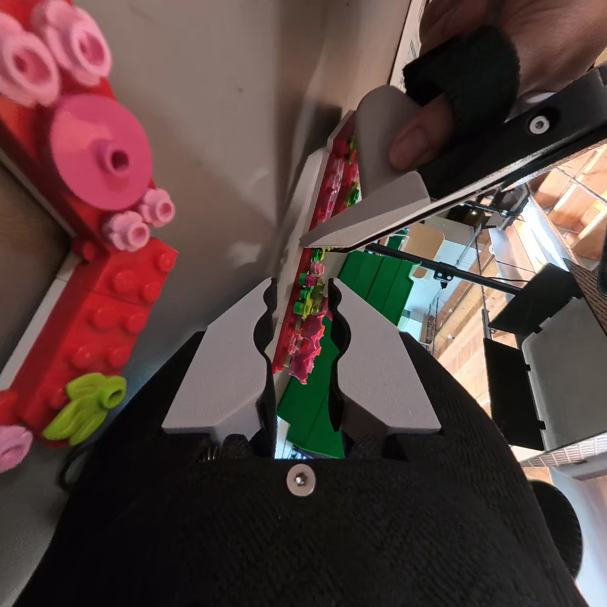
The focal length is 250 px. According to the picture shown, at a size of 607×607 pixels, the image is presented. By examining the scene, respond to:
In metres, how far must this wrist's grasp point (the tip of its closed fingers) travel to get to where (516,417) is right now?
0.515

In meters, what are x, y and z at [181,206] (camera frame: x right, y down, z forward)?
(-0.035, -0.028, 0.073)

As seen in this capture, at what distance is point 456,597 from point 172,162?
0.332ft

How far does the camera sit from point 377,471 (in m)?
0.051

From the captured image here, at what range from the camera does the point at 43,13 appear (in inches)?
1.14

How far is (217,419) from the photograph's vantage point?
0.065 metres

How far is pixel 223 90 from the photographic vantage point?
0.072 m

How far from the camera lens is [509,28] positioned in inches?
3.57

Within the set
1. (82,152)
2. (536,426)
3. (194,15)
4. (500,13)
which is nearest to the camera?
(82,152)

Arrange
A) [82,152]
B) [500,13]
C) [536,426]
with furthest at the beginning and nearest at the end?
[536,426] > [500,13] > [82,152]

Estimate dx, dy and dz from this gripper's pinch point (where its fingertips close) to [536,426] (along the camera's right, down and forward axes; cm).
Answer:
(39.5, 22.3, 27.9)

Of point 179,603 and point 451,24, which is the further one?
point 451,24

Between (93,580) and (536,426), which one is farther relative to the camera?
(536,426)

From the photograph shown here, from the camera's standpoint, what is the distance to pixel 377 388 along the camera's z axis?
0.073 meters

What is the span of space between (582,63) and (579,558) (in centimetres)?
164.3

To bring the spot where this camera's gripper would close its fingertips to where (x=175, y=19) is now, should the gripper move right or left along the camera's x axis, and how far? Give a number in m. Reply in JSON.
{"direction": "left", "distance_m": 0.027}

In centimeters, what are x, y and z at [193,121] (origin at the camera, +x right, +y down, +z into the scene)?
(-2.9, -4.8, 6.7)

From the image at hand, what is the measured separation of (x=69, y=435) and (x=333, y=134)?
157mm

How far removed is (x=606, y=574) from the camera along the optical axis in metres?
1.350

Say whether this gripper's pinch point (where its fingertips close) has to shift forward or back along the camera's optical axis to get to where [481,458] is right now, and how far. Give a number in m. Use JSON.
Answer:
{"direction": "back", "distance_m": 0.096}

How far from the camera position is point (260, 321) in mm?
100

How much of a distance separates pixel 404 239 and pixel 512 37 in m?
1.836

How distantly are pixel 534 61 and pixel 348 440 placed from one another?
0.320 meters

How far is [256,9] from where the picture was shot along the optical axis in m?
0.071

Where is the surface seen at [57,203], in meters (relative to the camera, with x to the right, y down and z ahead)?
(-0.040, -0.016, 0.042)

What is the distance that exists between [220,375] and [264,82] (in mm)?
97

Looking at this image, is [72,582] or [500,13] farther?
[500,13]
